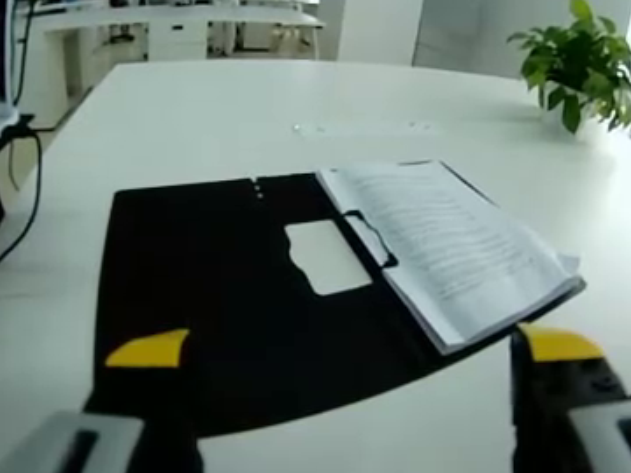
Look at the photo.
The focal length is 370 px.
Which one is closer to the lens, the surface at (368, 379) or the surface at (262, 84), in this image?
the surface at (368, 379)
Which one is closer to the lens, the surface at (349, 377) or the surface at (388, 230), in this image?
the surface at (349, 377)
Which one is closer to the lens, the surface at (74, 374) or the surface at (488, 49), in this image?
the surface at (74, 374)
Say the depth of the surface at (368, 25). In centimeters, please.
about 261.4 centimetres
